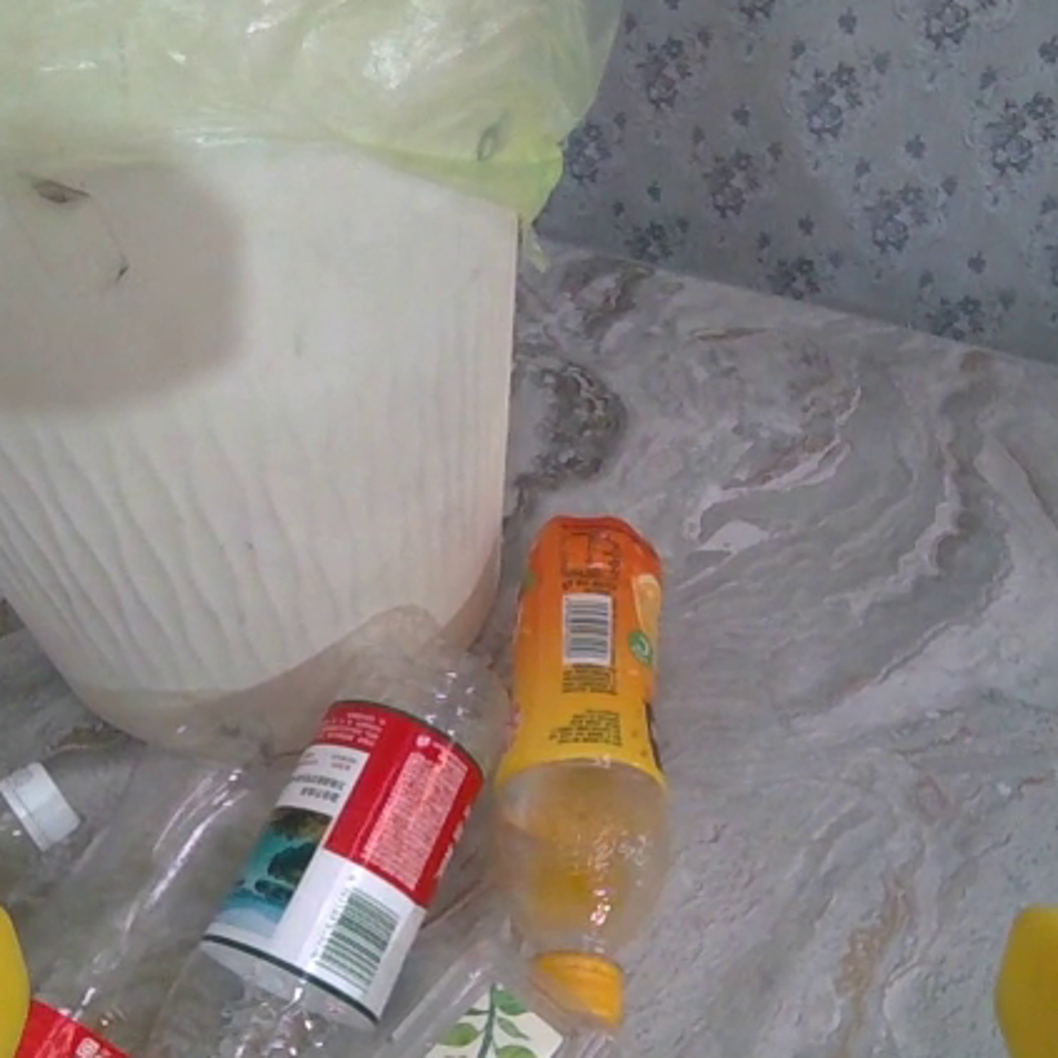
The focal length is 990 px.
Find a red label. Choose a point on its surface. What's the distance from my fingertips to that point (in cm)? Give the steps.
Where the fingertips would meet: pixel (508, 963), depth ~ 9.3 cm
Red label: pixel (418, 786), depth ~ 32.5 cm
Forward = object depth - fingertip depth = 32.5 - 9.3 = 23.2 cm
Right of the fingertips ~ -2.6 cm
Down from the fingertips ~ 2.9 cm
Straight-line distance = sqrt(forward**2 + right**2 + down**2) = sqrt(23.2**2 + (-2.6)**2 + 2.9**2) = 23.5 cm
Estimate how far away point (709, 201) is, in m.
0.712
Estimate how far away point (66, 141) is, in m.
0.208
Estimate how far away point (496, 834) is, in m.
0.351
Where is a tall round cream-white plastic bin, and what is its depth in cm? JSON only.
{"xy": [196, 393], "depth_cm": 26.6}
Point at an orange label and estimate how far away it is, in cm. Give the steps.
Pixel: (591, 591)
Opposite edges: (516, 650), (656, 650)
Size in the image = 656 - 516 = 140 px
True size ~ 5.5 cm
Depth = focal length * true size / size in the image = 990 * 5.5 / 140 = 38.9 cm
